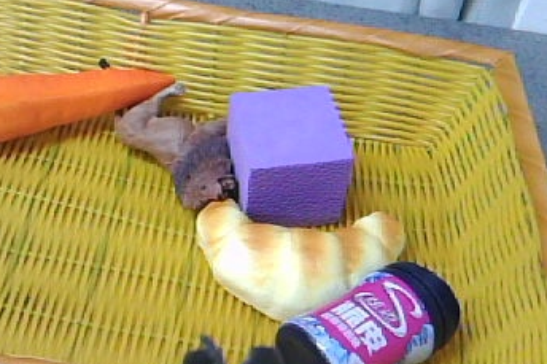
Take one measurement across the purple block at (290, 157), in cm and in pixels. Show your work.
Physical span ≈ 6.7 cm
Opposite edges: (233, 162), (352, 152)
Apparent span = √((352 − 233)² + (162 − 152)²) = 119 px
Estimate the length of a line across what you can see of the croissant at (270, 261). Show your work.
Physical span ≈ 8.9 cm
Opposite edges: (207, 257), (376, 269)
Apparent span = √((376 − 207)² + (269 − 257)²) = 169 px
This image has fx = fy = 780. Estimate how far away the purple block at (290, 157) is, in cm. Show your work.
Depth = focal length × physical span ÷ apparent span = 780 × 6.7 ÷ 119 = 43.9 cm
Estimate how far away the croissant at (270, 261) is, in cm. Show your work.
Depth = focal length × physical span ÷ apparent span = 780 × 8.9 ÷ 169 = 41.1 cm
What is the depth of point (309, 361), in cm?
35.2
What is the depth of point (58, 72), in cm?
52.9
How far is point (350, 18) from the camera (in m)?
0.65
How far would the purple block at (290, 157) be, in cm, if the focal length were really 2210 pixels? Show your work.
Depth = focal length × physical span ÷ apparent span = 2210 × 6.7 ÷ 119 = 124.4 cm
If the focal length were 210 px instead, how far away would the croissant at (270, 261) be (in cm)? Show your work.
Depth = focal length × physical span ÷ apparent span = 210 × 8.9 ÷ 169 = 11.1 cm
